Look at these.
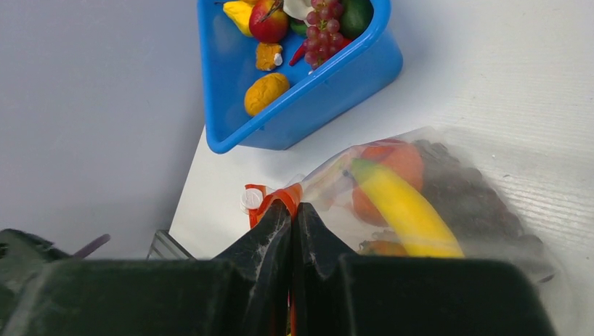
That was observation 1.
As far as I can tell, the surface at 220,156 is 26 inches from the camera.
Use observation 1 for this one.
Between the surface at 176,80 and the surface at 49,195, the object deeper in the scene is the surface at 176,80.
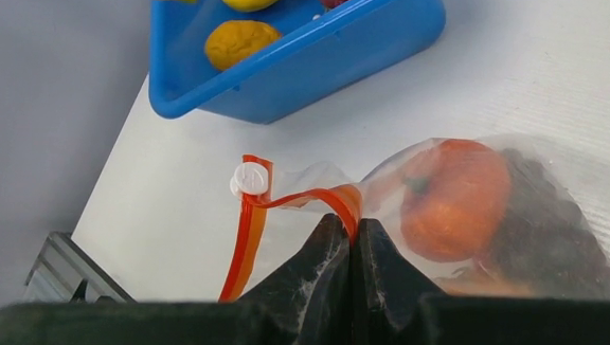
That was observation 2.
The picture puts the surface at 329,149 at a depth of 19 inches.
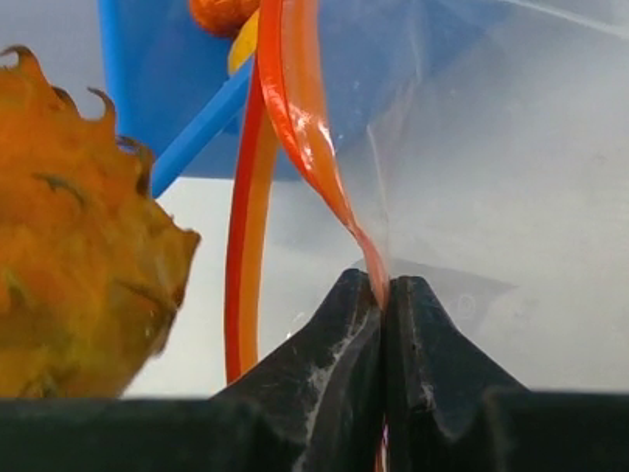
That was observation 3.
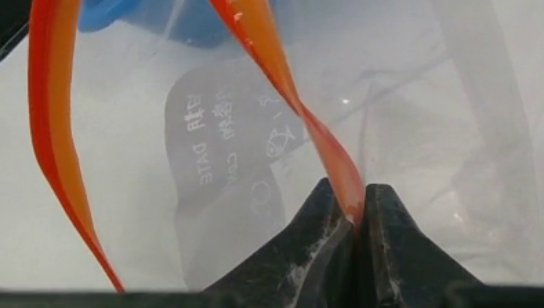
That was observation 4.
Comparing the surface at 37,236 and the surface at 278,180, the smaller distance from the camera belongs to the surface at 278,180.
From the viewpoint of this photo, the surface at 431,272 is 3 inches away.
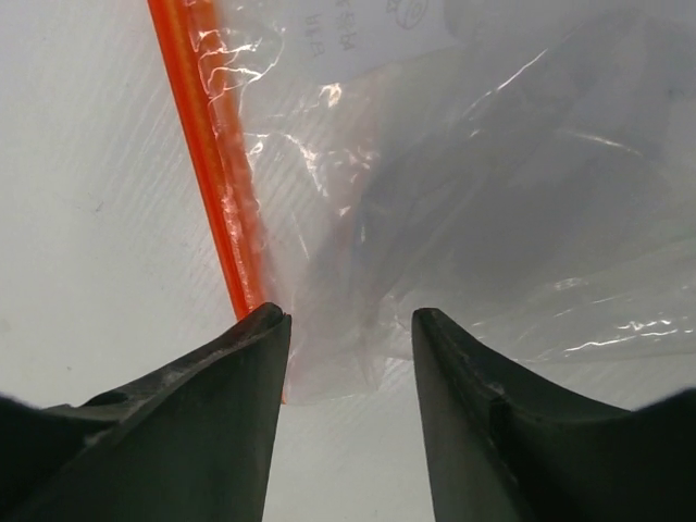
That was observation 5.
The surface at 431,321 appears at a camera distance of 5 inches.
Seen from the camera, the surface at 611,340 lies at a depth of 7 inches.
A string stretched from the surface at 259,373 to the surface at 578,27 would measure 5 inches.
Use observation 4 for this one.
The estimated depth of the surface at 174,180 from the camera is 20 inches.
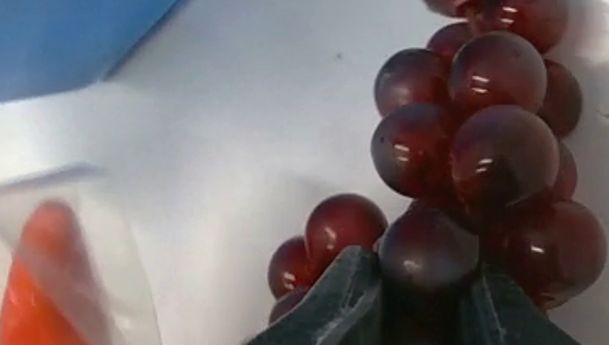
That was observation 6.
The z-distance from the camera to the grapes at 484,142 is 5 inches.
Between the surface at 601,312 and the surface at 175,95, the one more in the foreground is the surface at 601,312.
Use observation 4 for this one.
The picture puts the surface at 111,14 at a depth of 17 inches.
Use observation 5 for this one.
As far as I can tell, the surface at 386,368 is 7 inches from the camera.
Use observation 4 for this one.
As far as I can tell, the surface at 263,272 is 4 inches from the camera.
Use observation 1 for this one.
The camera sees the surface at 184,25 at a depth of 27 inches.
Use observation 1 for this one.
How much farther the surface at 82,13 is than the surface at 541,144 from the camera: 10 inches.
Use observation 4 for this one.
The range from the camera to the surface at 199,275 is 18 inches.
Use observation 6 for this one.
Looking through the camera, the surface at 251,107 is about 10 inches away.
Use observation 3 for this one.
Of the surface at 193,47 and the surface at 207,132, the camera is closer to the surface at 207,132.
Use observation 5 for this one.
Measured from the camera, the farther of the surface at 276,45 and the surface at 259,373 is the surface at 276,45.
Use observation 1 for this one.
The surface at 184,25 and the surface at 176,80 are 5 inches apart.
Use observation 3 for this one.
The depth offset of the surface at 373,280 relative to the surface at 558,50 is -8 inches.
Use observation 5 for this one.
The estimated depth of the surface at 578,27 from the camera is 5 inches.
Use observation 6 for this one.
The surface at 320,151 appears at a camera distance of 9 inches.
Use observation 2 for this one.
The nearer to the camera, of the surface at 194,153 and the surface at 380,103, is the surface at 380,103.
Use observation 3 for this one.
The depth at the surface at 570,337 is 12 inches.
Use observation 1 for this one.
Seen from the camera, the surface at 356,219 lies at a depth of 12 inches.
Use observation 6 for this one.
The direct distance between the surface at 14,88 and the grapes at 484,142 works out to 8 inches.
